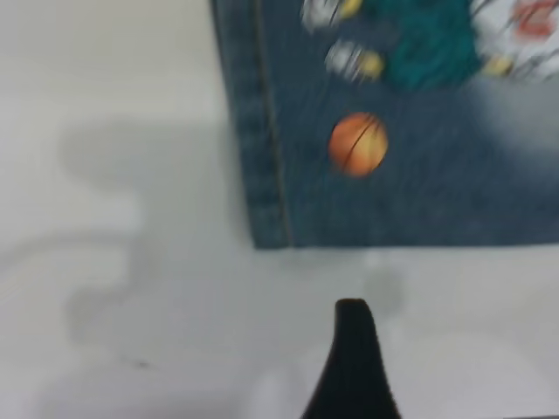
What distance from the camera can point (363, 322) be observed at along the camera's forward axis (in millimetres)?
118

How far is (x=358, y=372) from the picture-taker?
0.309 feet

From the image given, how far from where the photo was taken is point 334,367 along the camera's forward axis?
0.097 m

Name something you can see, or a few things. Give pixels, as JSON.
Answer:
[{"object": "basketball", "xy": [357, 144]}]

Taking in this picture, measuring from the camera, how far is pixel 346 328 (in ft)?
0.364
